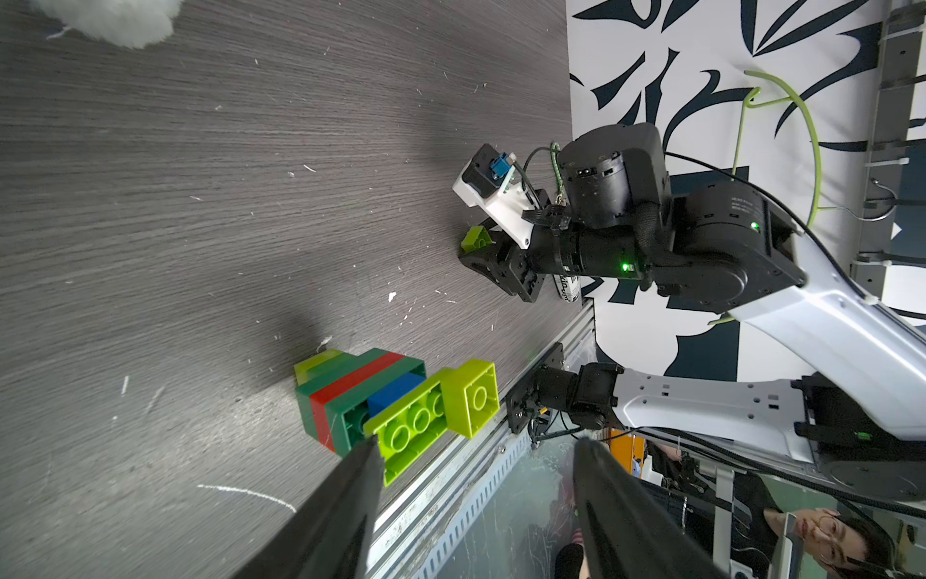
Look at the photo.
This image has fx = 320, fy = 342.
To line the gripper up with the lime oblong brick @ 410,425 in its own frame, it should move 3.4 cm left and 6.0 cm down.
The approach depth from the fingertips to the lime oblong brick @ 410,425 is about 6.3 cm.
